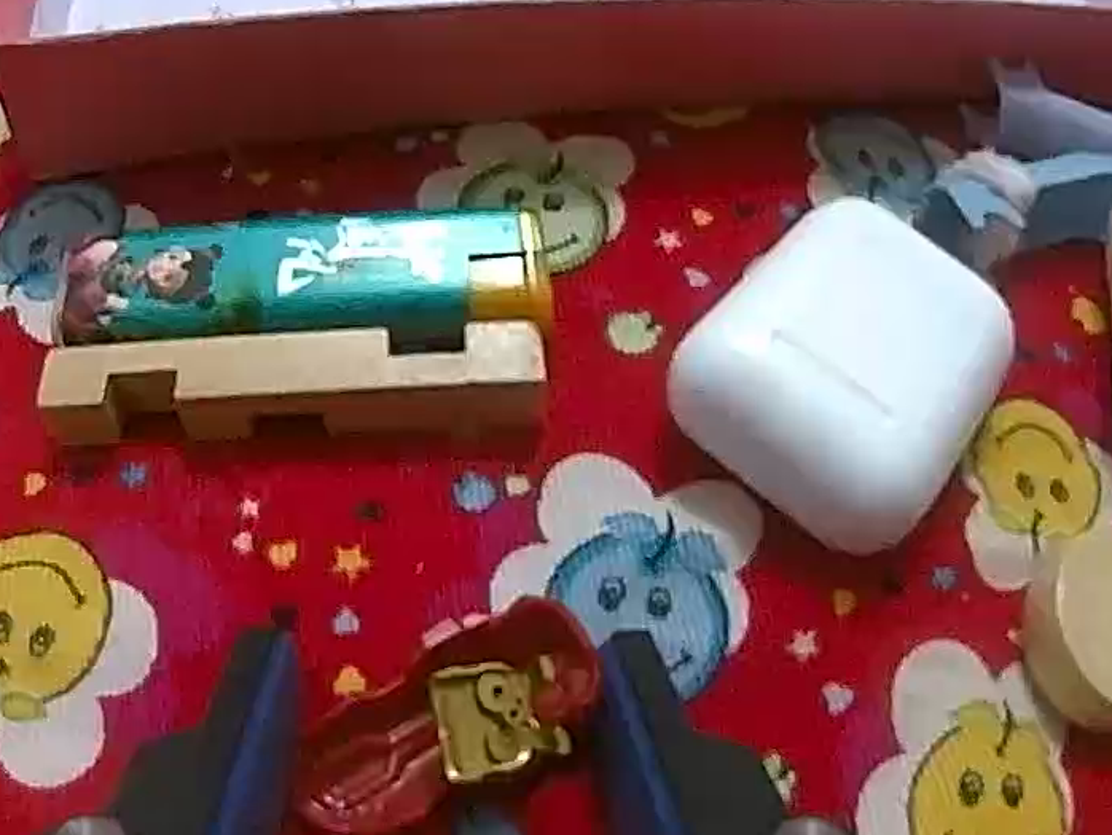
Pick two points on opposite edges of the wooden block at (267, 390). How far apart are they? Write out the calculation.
Actual size ≈ 7.6 cm
Edge pixels: (38, 404), (547, 373)
Size in the image = sqrt((547 - 38)^2 + (404 - 373)^2) = 510 px
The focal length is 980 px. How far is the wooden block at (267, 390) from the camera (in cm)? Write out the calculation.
Distance = focal length * actual size / size in the image = 980 * 7.6 / 510 = 14.6 cm
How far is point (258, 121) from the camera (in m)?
0.170
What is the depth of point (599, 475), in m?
0.141
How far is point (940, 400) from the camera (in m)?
0.125
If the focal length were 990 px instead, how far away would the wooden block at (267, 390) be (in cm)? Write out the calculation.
Distance = focal length * actual size / size in the image = 990 * 7.6 / 510 = 14.8 cm
